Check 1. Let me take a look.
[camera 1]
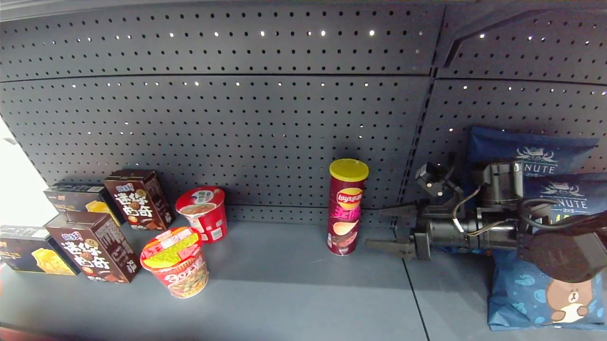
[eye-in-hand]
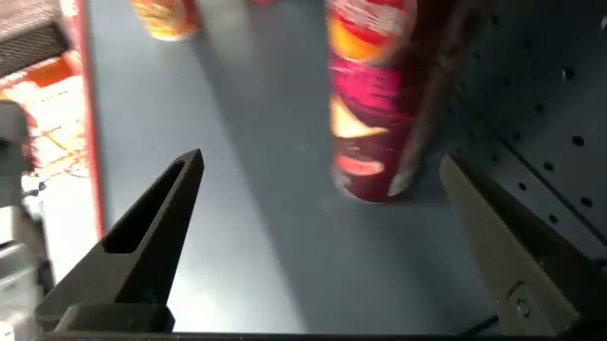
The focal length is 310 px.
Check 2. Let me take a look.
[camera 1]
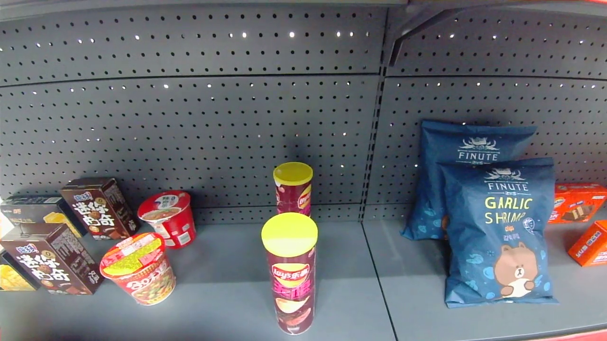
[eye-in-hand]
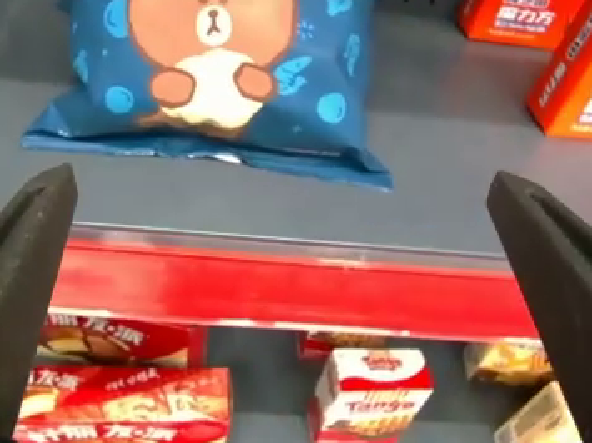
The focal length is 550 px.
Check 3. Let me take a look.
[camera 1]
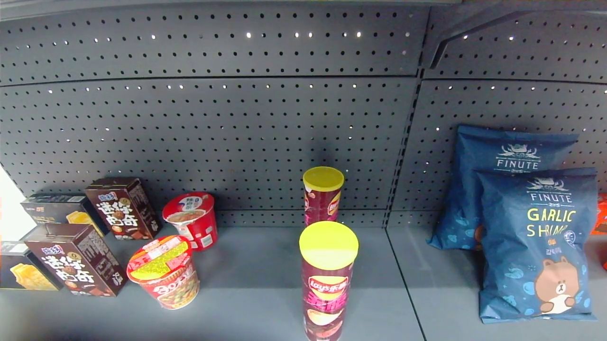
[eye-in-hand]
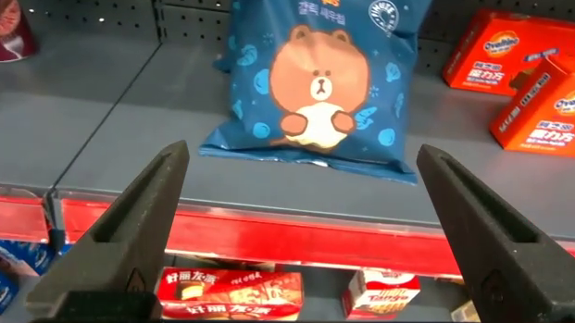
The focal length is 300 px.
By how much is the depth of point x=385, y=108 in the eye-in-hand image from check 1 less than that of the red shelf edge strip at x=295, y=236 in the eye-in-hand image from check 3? 0.110m
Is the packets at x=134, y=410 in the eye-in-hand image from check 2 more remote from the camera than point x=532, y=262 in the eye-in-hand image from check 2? yes
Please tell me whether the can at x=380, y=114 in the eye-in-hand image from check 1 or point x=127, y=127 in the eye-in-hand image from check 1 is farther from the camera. point x=127, y=127 in the eye-in-hand image from check 1
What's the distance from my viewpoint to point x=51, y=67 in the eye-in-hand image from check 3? 0.368m
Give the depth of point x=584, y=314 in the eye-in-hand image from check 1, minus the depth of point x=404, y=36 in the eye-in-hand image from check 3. -0.229m
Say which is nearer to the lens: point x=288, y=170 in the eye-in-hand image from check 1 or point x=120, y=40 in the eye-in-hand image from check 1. point x=288, y=170 in the eye-in-hand image from check 1
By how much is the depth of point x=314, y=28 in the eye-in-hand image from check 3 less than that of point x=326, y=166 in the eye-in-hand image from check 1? 0.041m
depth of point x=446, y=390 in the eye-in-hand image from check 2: 0.741m
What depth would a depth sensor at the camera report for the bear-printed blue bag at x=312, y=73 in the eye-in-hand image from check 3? 0.251m
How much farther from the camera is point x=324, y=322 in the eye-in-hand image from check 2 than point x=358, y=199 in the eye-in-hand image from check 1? 0.041m
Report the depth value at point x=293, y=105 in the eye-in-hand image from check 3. 0.259m
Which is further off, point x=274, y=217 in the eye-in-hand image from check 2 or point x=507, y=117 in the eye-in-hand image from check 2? point x=507, y=117 in the eye-in-hand image from check 2
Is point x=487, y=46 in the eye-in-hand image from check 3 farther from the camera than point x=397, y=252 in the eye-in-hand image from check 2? yes
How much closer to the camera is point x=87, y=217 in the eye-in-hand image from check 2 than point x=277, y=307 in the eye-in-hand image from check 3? 0.249m
